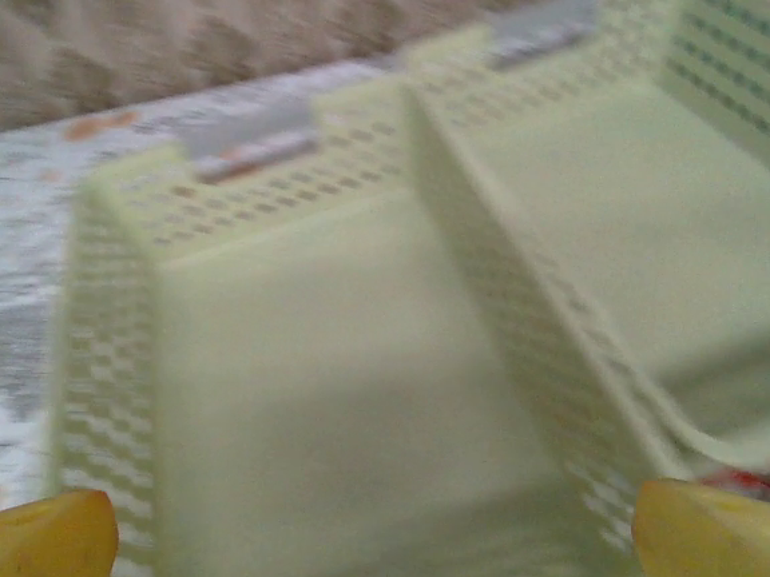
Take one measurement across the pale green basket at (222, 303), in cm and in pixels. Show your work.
Actual span: about 22.9 cm
Edges: (58, 341), (606, 320)
Apparent span = sqrt((606 - 58)^2 + (341 - 320)^2) = 548 px
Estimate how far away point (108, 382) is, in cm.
25.5
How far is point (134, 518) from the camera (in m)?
0.230
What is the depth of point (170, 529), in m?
0.252
